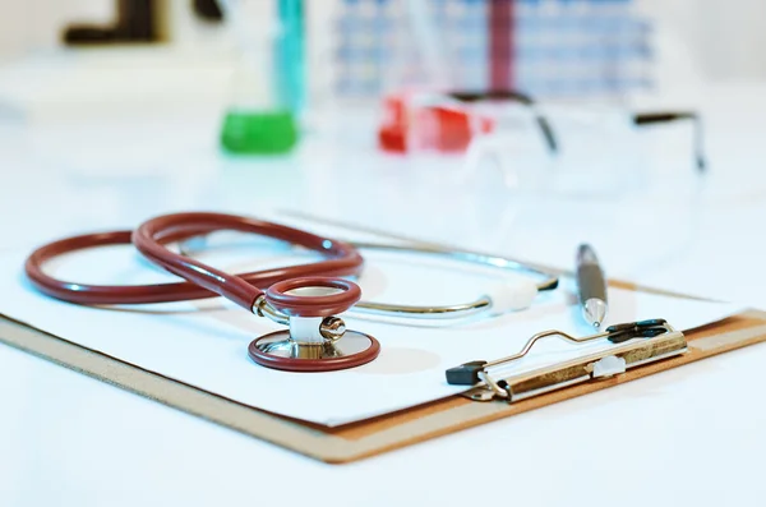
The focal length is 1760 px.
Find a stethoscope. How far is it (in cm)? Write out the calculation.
Location: (273, 289)
Edge pixels: (28, 262), (549, 289)
Span in pixels = sqrt((549 - 28)**2 + (289 - 262)**2) = 522 px
Physical span ~ 21.4 cm
Depth = focal length * physical span / span in pixels = 1760 * 21.4 / 522 = 72.2 cm
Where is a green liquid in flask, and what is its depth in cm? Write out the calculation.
Location: (258, 132)
Edge pixels: (221, 132), (296, 132)
Span in pixels = 296 - 221 = 75 px
Physical span ~ 6.1 cm
Depth = focal length * physical span / span in pixels = 1760 * 6.1 / 75 = 143.1 cm
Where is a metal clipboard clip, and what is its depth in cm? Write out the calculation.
Location: (571, 370)
Edge pixels: (451, 383), (683, 337)
Span in pixels = sqrt((683 - 451)**2 + (383 - 337)**2) = 237 px
Physical span ~ 9.1 cm
Depth = focal length * physical span / span in pixels = 1760 * 9.1 / 237 = 67.6 cm
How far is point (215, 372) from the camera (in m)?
0.677
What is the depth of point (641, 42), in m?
1.718
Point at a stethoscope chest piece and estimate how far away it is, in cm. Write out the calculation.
Location: (313, 330)
Edge pixels: (250, 342), (377, 340)
Span in pixels = sqrt((377 - 250)**2 + (342 - 340)**2) = 127 px
Physical span ~ 4.9 cm
Depth = focal length * physical span / span in pixels = 1760 * 4.9 / 127 = 67.9 cm
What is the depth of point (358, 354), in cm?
68.3
